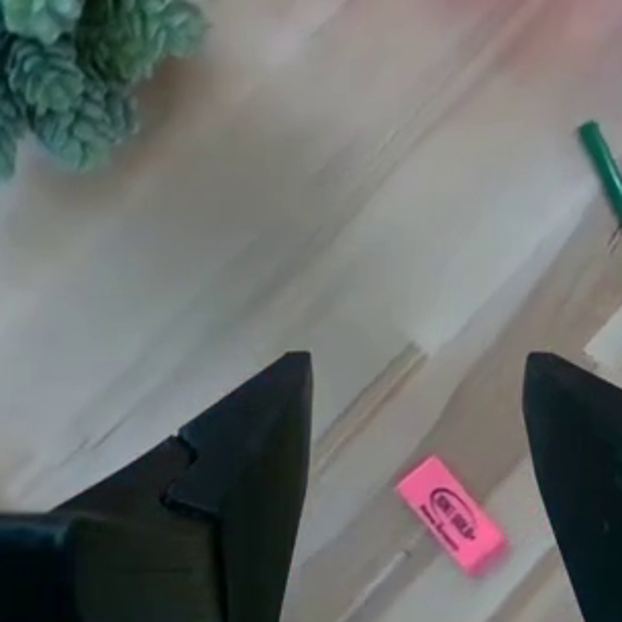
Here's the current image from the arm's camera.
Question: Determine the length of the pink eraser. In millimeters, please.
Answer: 49

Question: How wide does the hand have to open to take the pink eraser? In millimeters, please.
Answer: 21

